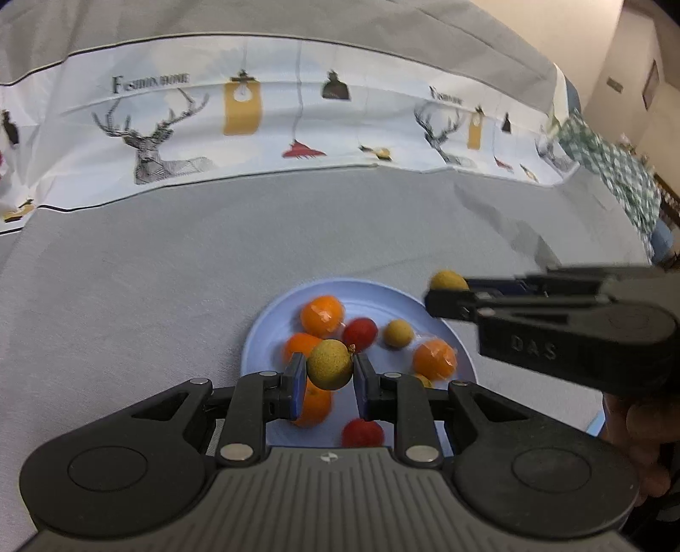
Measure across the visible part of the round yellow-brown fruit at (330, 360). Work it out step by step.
True span ≈ 2.4 cm
Opposite edges: (330, 339), (330, 390)
Span in pixels = 390 − 339 = 51 px
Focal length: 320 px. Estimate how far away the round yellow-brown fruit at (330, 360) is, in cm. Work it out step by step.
Depth = focal length × true span ÷ span in pixels = 320 × 2.4 ÷ 51 = 15.1 cm
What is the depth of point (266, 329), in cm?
25.2
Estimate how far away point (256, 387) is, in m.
0.095
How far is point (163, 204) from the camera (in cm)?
35.0
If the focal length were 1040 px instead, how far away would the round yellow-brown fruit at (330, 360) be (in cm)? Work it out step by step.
Depth = focal length × true span ÷ span in pixels = 1040 × 2.4 ÷ 51 = 48.9 cm
